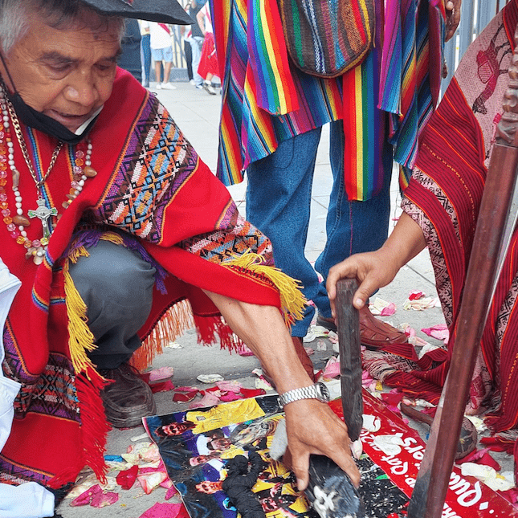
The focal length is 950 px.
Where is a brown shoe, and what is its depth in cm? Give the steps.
Position in the image: (370, 330)
Opposite edges: (316, 316), (407, 339)
Size in the image = √((407 − 316)² + (339 − 316)²) = 94 px
Real size ≈ 18.6 cm
Distance from the camera = focal length × real size / size in the image = 950 × 18.6 / 94 = 188.0 cm
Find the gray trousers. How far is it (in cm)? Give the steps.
Position in the image: (114, 299)
Opposite edges: (111, 243), (116, 366)
Size in the image = √((116 − 111)² + (366 − 243)²) = 123 px
Real size ≈ 19.1 cm
Distance from the camera = focal length × real size / size in the image = 950 × 19.1 / 123 = 147.5 cm
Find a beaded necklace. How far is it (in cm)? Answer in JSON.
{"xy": [12, 172], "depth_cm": 136.1}
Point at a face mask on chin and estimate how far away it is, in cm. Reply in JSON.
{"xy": [40, 116], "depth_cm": 132.9}
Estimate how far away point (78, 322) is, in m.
1.41
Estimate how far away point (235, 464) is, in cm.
142.5
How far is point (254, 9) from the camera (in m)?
1.59
